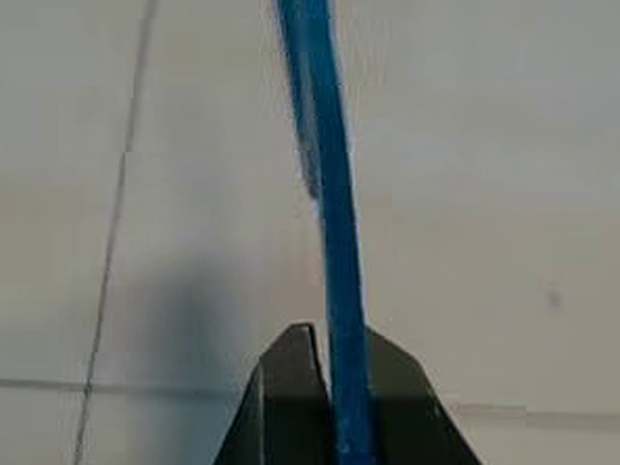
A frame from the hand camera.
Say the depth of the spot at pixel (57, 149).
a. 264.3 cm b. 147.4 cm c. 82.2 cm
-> c. 82.2 cm
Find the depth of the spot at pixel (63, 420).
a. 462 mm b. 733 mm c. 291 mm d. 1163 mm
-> b. 733 mm
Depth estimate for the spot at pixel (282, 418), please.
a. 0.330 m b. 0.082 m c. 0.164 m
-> b. 0.082 m
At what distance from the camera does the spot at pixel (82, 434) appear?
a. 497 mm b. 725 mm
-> b. 725 mm
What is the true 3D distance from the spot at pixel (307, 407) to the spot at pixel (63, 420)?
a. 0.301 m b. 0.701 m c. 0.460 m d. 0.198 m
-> b. 0.701 m
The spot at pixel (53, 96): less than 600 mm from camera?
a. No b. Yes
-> a. No
